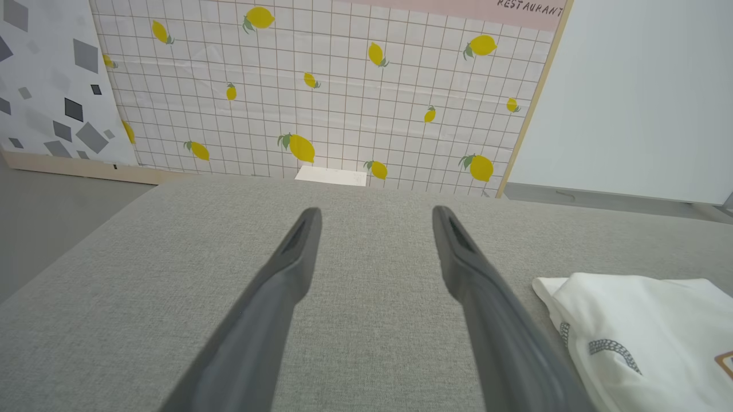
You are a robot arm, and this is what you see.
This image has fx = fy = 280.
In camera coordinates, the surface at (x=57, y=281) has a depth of 9.5 in.
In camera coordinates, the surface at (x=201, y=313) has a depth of 8.7 in.
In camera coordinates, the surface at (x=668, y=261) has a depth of 12.6 in.
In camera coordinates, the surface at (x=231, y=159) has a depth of 37.7 in.
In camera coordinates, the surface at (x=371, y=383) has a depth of 7.3 in.
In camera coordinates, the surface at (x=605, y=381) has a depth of 7.0 in.
